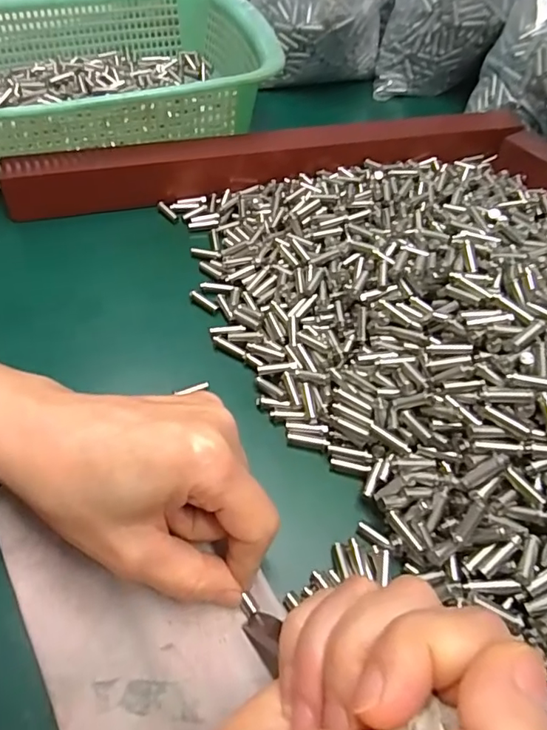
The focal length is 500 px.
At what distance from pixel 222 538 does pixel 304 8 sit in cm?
44.9

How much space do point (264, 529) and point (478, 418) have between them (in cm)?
10.9

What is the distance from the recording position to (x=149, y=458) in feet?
0.587

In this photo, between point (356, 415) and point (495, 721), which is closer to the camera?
point (495, 721)

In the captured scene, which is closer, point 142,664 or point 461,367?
point 142,664

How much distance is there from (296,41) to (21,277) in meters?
0.326

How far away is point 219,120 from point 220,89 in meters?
0.034

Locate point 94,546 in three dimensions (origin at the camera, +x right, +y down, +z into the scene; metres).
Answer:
(-0.064, 0.063, 0.184)

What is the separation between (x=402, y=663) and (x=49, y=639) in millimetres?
143

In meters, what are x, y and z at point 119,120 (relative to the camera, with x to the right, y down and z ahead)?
(-0.108, -0.172, 0.325)

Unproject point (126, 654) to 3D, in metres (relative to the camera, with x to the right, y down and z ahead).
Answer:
(-0.057, 0.108, 0.206)

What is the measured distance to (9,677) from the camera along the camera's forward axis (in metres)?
0.198

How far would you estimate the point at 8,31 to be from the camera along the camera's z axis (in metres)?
0.411

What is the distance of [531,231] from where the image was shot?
321mm

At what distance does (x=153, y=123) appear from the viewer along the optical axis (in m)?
0.338

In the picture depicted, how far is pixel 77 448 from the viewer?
0.181 meters

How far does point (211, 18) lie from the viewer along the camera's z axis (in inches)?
17.09

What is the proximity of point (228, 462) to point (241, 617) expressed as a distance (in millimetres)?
73

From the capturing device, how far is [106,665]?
20.5 centimetres

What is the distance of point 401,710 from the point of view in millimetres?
128

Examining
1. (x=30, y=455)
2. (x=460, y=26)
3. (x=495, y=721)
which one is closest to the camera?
(x=495, y=721)

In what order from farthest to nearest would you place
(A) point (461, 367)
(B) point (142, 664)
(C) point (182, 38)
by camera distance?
(C) point (182, 38) > (A) point (461, 367) > (B) point (142, 664)
